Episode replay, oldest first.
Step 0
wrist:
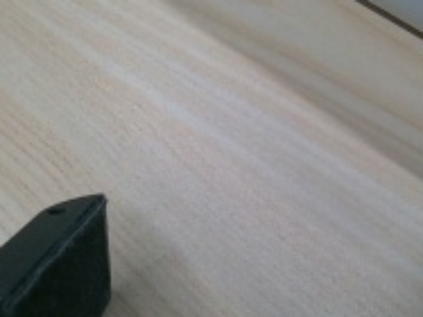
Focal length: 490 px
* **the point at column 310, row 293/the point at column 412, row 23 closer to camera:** The point at column 310, row 293.
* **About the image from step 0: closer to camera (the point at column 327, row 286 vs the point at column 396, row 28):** The point at column 327, row 286.
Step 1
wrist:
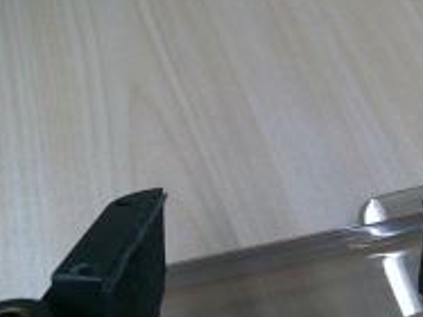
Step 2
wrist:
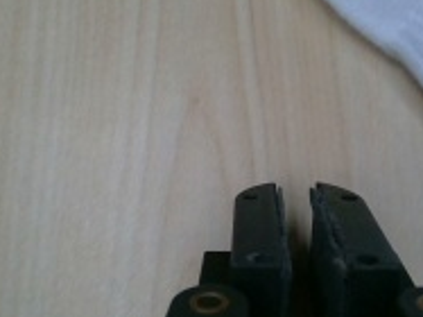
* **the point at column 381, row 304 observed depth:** 0.068 m.
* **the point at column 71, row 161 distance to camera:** 0.124 m.
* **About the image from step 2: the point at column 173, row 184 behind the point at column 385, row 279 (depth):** 0.051 m.
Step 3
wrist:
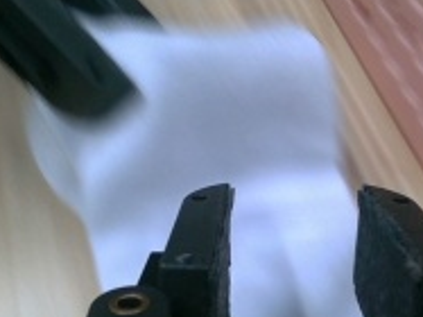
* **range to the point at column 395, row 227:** 0.080 m.
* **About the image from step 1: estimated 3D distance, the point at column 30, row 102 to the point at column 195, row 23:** 0.070 m.
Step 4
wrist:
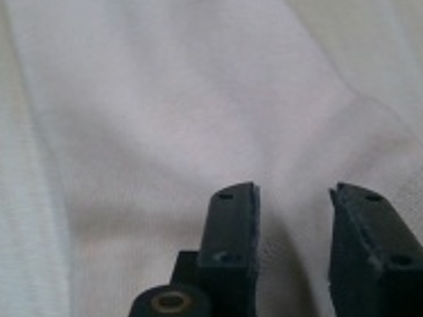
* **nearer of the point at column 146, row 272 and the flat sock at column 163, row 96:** The point at column 146, row 272.
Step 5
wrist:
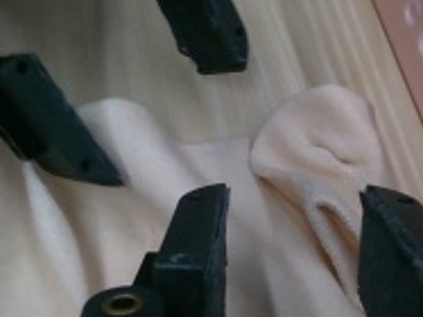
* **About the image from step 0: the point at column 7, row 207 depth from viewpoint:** 0.119 m.
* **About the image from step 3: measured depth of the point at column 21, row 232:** 0.177 m.
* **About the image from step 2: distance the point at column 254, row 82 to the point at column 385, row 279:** 0.072 m.
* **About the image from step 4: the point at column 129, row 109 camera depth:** 0.130 m.
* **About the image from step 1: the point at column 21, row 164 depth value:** 0.168 m.
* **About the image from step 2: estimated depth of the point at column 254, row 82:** 0.127 m.
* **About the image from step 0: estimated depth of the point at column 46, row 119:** 0.134 m.
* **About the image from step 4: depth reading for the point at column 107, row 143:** 0.126 m.
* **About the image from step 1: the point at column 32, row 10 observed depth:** 0.208 m.
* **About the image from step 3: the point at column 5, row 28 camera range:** 0.126 m.
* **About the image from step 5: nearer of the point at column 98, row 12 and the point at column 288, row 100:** The point at column 288, row 100.
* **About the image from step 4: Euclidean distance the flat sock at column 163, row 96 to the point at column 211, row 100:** 0.013 m.
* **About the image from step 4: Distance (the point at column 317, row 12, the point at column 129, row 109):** 0.060 m.
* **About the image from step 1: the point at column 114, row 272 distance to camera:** 0.070 m.
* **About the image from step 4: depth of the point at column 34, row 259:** 0.114 m.
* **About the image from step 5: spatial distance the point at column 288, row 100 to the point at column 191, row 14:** 0.042 m.
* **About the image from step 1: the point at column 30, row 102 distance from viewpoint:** 0.182 m.
